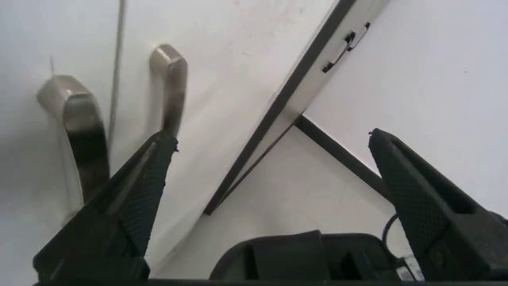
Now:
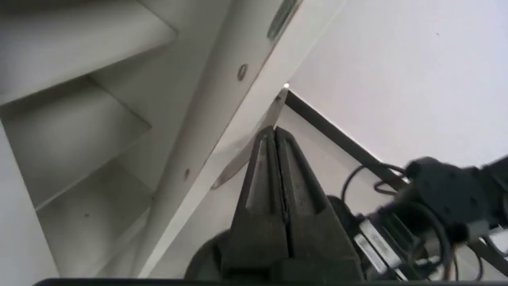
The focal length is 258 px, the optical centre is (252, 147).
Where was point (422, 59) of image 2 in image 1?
[449, 95]
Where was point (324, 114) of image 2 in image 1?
[346, 146]
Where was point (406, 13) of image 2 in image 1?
[431, 51]
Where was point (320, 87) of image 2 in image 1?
[342, 120]
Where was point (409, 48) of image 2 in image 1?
[435, 84]
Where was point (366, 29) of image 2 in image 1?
[390, 65]
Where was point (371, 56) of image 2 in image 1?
[395, 91]
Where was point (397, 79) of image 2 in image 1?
[422, 113]
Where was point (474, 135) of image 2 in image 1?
out of view
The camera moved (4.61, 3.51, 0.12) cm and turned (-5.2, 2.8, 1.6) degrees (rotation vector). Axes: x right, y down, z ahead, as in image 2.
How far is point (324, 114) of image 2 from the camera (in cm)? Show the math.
In image 1: (346, 146)
Lens distortion: small
With the camera's turn undone = (346, 146) rotated by (5.2, -2.8, -1.6) degrees = (332, 120)
Shift in x = 332 - 324 = 8 px, too small to triangulate
Estimated depth ≈ 142.3 cm
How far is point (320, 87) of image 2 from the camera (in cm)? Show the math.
In image 1: (342, 120)
Lens distortion: small
With the camera's turn undone = (342, 120) rotated by (5.2, -2.8, -1.6) degrees = (328, 94)
Shift in x = 328 - 320 = 8 px, too small to triangulate
Estimated depth ≈ 135.6 cm
